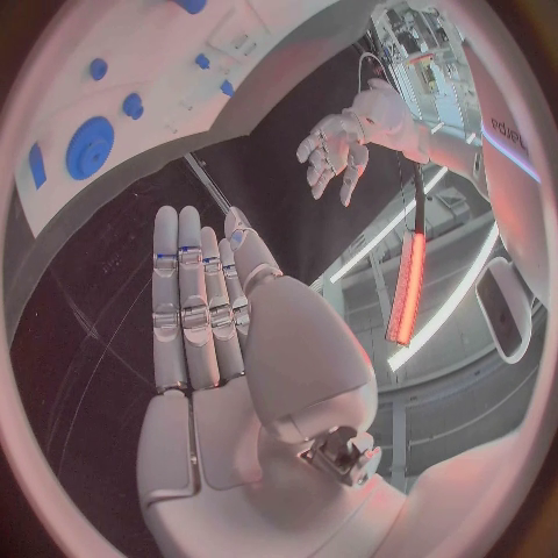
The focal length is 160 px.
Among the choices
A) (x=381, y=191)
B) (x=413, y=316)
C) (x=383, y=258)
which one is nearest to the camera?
(x=413, y=316)

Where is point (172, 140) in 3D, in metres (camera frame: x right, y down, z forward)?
(-0.204, -0.225, 0.232)

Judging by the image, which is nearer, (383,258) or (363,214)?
(363,214)

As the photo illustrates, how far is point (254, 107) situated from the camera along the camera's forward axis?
43.0 cm

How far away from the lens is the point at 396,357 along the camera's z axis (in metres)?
1.211

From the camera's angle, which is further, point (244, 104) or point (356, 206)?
point (356, 206)

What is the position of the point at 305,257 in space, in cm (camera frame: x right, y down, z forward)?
(29.9, -15.8, 145.2)

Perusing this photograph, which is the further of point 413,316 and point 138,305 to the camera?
point 138,305

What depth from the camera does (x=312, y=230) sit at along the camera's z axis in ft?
4.336

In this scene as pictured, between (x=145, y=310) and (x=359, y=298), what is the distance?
11.665ft

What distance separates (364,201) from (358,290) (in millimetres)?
2362

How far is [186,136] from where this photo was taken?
0.269 meters

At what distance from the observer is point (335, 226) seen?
1.317 meters

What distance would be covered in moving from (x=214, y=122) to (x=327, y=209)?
1108mm

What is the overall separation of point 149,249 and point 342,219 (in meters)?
1.435

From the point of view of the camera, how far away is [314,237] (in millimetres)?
1358

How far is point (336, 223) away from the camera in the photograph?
130.8 centimetres

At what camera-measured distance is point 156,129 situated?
6.56 inches

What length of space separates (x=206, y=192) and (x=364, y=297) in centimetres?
328.7

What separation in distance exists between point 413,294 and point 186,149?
849 millimetres

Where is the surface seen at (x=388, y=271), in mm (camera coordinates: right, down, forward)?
(2426, -120, 2782)

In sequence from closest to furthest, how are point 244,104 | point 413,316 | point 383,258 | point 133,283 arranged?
1. point 244,104
2. point 413,316
3. point 133,283
4. point 383,258

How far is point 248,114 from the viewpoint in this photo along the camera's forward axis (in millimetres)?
448
